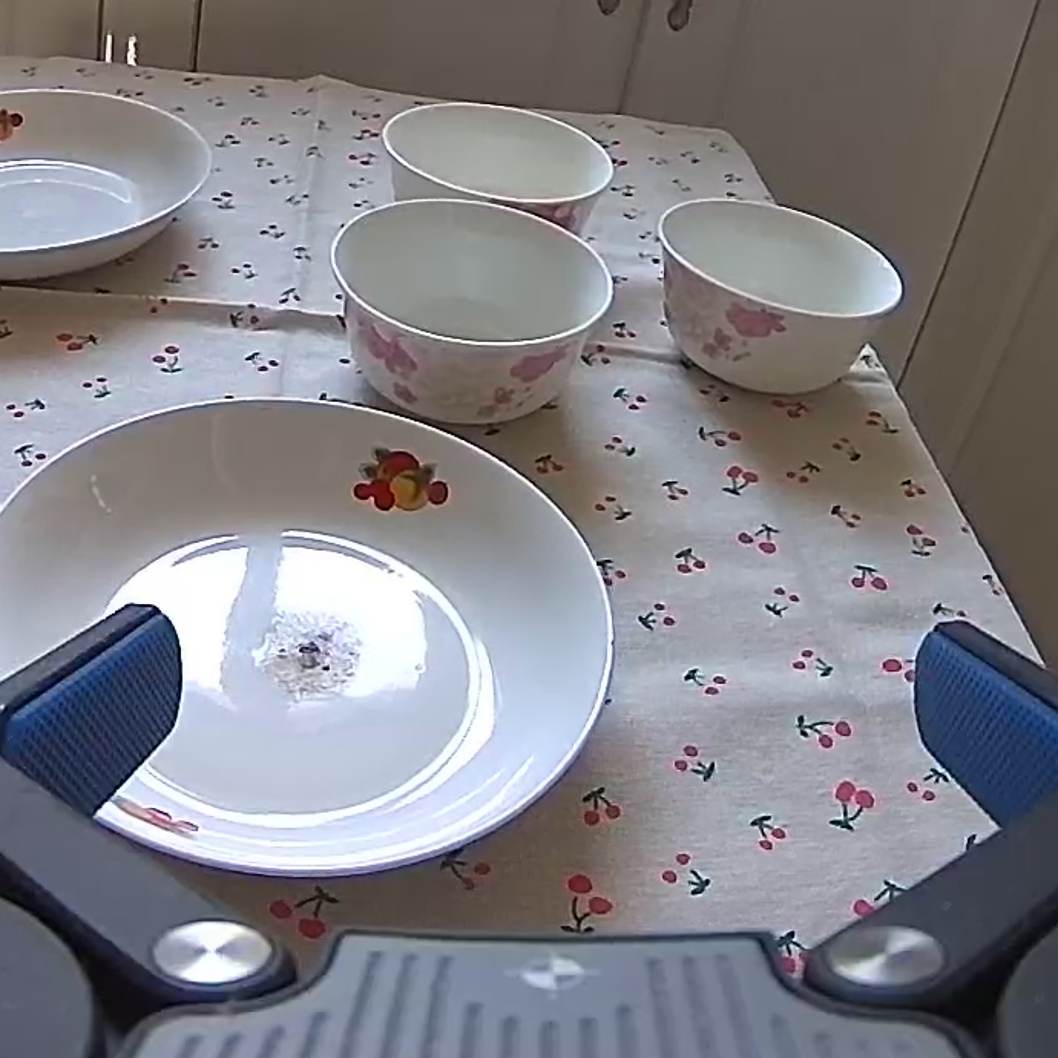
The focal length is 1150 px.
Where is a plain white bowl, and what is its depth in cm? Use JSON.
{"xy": [764, 321], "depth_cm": 45.7}
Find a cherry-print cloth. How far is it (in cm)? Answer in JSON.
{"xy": [782, 549], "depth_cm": 41.1}
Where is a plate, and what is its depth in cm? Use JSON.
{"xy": [399, 638], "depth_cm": 33.4}
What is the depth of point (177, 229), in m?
0.533
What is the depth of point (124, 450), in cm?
34.8
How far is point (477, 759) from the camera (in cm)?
29.8
